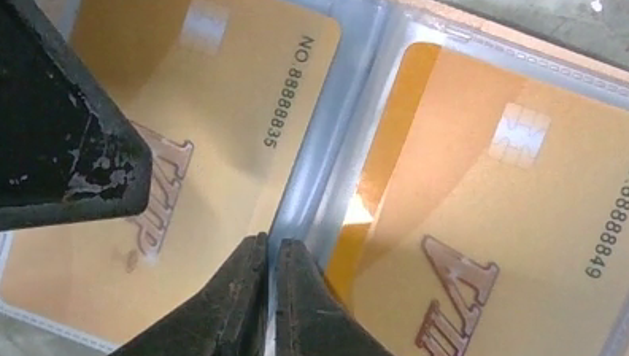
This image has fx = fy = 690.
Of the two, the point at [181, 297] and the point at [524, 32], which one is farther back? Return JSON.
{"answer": "point at [181, 297]"}

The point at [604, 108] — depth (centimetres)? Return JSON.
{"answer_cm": 13.0}

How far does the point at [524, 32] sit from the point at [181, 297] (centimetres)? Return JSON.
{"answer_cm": 9.4}

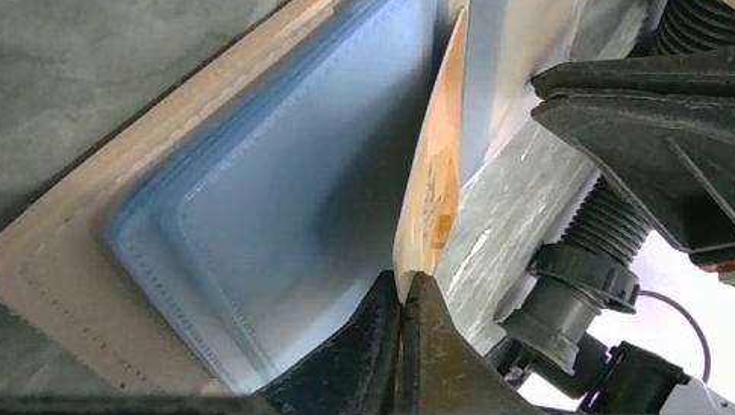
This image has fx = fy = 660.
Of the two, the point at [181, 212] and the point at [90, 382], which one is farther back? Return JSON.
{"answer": "point at [90, 382]"}

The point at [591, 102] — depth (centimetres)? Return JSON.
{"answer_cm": 16.9}

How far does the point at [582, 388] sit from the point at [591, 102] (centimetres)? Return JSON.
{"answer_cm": 48.8}

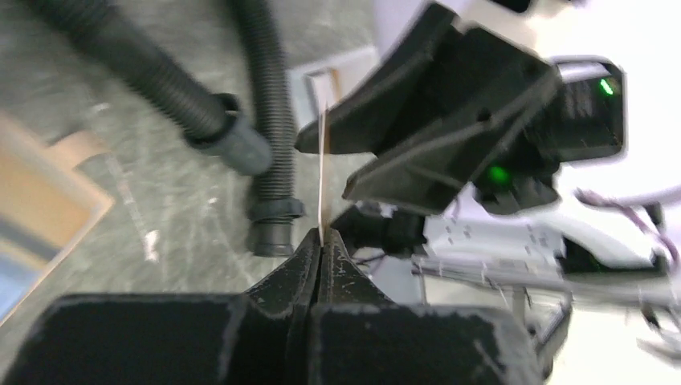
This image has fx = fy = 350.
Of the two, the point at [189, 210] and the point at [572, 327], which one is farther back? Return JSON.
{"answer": "point at [572, 327]"}

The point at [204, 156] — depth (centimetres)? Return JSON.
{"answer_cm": 38.1}

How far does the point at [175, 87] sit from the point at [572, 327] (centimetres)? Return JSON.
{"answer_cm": 99.6}

